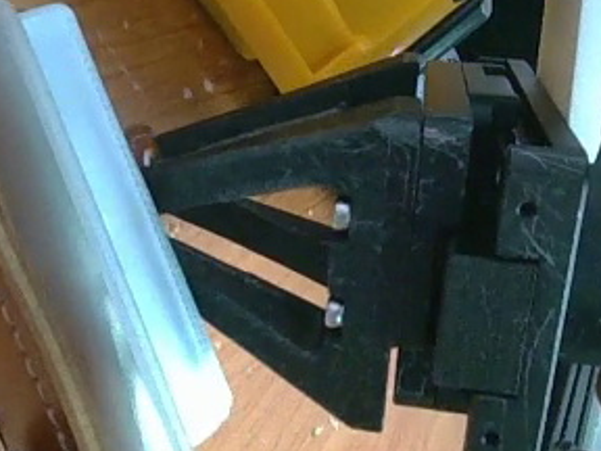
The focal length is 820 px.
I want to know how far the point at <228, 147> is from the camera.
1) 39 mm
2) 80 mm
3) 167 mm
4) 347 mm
3
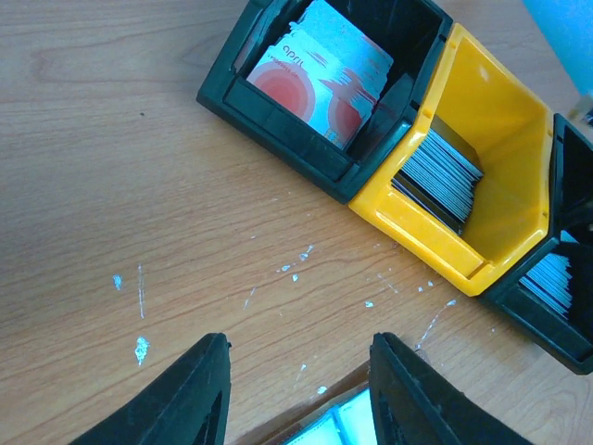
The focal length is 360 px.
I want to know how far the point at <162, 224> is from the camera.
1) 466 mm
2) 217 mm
2
